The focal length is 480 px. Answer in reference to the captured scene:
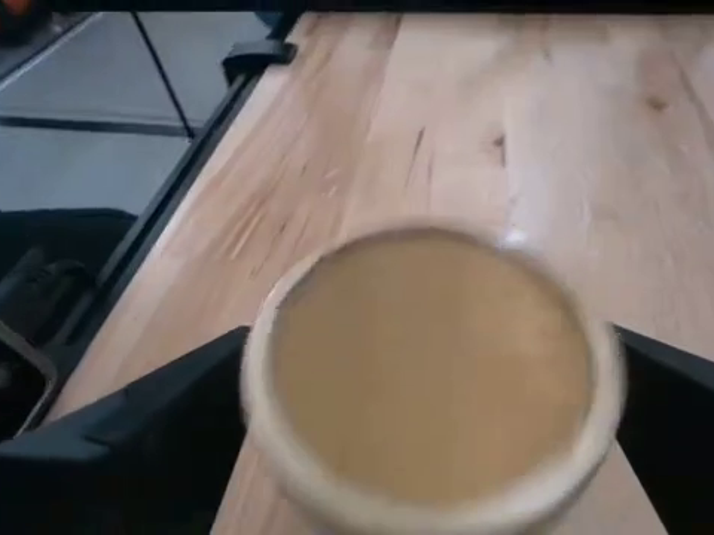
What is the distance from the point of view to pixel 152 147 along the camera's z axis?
1.68 meters

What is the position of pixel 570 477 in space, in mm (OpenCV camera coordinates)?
(31, 31, 69)

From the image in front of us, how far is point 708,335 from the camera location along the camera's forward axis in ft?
0.65

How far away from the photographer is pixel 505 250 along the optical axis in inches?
3.74

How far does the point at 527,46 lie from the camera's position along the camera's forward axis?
38.2 cm

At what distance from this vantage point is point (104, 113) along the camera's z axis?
1852 mm

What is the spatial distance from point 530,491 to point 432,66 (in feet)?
1.18

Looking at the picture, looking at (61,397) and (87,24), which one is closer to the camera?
(61,397)

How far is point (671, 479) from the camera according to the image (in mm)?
76

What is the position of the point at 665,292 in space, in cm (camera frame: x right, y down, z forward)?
(14.1, 1.1, 21.3)

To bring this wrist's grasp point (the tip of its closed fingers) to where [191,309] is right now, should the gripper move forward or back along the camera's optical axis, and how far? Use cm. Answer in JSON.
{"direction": "forward", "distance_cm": 12.2}

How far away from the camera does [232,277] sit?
0.24m

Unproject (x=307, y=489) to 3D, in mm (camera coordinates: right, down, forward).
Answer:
(-7, 32, 70)

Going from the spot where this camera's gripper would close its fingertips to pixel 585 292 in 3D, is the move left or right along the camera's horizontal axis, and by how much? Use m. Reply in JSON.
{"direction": "right", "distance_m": 0.089}

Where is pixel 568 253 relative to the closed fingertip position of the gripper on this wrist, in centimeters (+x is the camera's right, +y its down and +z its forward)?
(8.9, -2.5, 12.6)

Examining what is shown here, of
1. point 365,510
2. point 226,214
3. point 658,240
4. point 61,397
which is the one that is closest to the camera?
point 365,510

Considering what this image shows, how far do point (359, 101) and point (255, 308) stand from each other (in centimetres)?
18.7

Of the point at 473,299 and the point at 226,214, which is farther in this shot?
the point at 226,214

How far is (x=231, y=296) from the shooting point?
0.770 feet

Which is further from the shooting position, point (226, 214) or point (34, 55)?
point (34, 55)

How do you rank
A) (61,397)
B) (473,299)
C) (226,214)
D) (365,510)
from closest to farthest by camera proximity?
(365,510) → (473,299) → (61,397) → (226,214)

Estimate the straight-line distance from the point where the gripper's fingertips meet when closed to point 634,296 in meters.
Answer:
0.15

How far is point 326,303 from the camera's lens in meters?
0.09

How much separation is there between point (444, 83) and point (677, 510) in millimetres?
328

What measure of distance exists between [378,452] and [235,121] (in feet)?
1.01

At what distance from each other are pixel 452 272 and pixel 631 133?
268 mm
